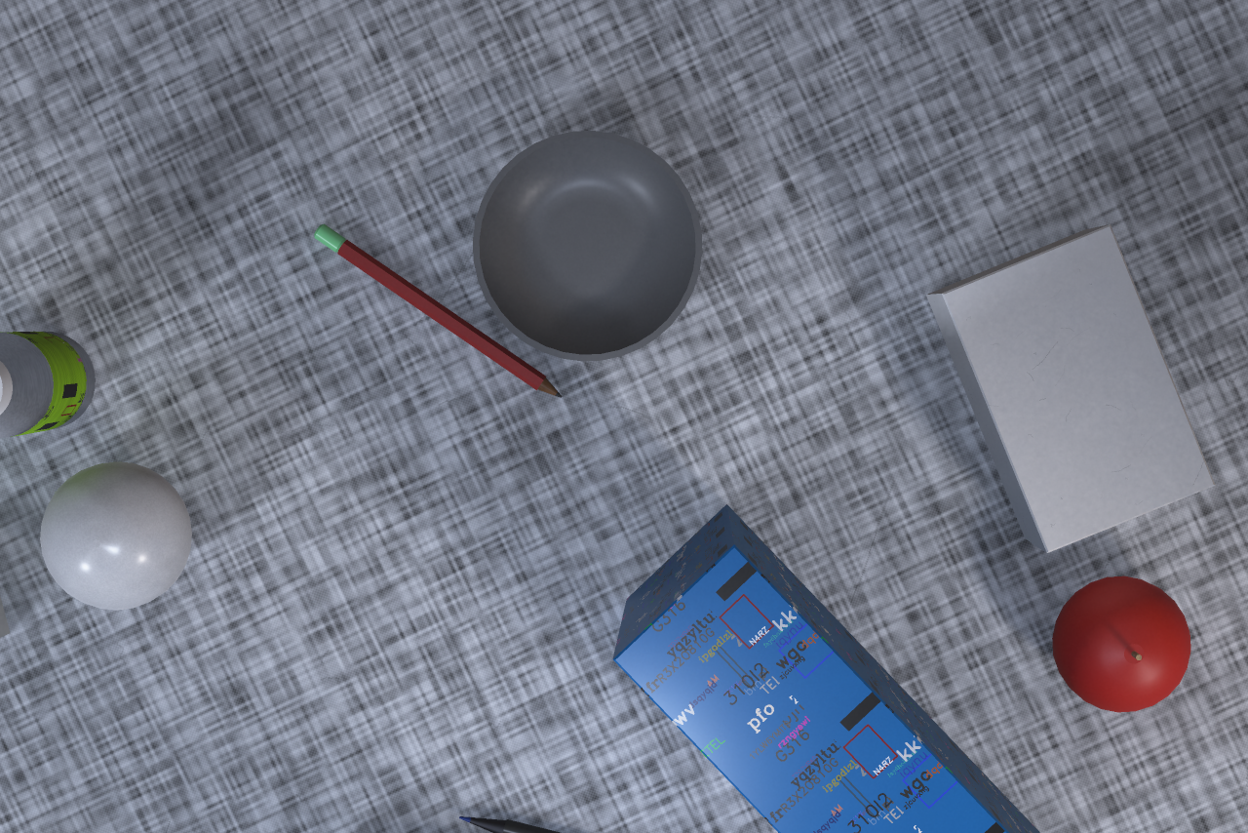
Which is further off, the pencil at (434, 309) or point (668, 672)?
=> the pencil at (434, 309)
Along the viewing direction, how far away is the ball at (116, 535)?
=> about 93.6cm
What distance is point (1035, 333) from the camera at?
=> about 92.2cm
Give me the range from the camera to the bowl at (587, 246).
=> about 98.5cm
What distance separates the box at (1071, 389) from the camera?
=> about 92.3cm
